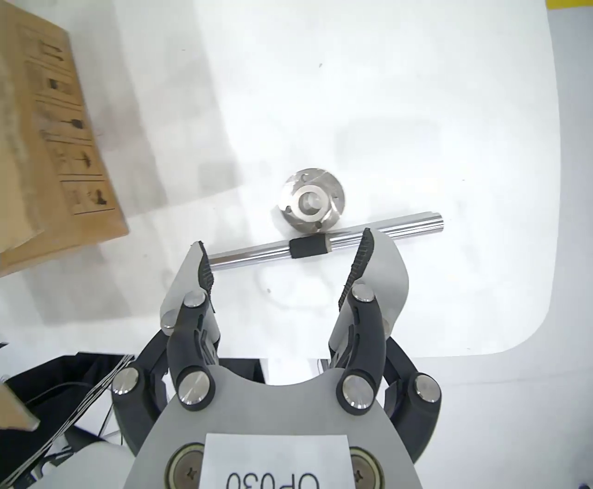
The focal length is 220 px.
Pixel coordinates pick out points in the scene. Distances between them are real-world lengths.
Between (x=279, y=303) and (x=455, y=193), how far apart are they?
0.192 m

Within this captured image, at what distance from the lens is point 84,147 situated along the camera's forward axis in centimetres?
22.4

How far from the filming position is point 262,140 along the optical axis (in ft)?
0.650

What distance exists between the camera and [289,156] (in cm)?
19.6

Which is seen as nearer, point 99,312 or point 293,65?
point 293,65

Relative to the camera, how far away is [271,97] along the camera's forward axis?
18.8cm

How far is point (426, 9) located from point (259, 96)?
0.146 m

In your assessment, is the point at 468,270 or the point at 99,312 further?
the point at 99,312

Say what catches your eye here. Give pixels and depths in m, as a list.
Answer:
- worktop (393, 91): 0.166 m
- round flange (313, 198): 0.187 m
- steel rod (393, 222): 0.186 m

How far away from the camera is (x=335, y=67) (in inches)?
6.73

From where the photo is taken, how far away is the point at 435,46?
152mm

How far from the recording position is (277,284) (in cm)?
22.9

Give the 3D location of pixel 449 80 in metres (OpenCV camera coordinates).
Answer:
(0.128, -0.119, 0.155)

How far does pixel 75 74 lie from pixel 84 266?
0.761 ft

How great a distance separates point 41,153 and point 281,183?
0.217m

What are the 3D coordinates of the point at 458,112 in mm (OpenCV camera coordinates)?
(137, -96, 159)

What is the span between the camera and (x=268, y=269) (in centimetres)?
22.7

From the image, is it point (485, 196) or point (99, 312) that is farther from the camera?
point (99, 312)
